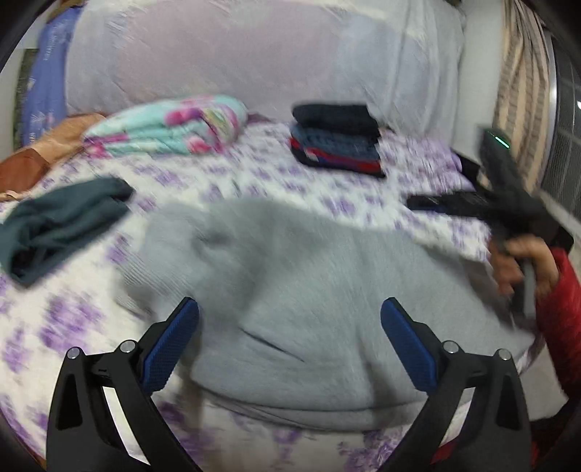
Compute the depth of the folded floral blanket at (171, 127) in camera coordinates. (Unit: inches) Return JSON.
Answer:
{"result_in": 16.9}
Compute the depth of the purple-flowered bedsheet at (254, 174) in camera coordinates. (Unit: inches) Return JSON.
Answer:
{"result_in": 16.4}
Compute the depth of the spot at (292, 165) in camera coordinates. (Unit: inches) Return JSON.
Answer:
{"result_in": 20.4}
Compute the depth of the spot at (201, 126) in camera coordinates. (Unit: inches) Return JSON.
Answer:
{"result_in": 17.0}
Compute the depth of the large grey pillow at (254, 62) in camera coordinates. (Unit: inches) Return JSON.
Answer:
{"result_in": 25.7}
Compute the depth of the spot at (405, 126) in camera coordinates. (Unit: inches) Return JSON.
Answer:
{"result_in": 32.1}
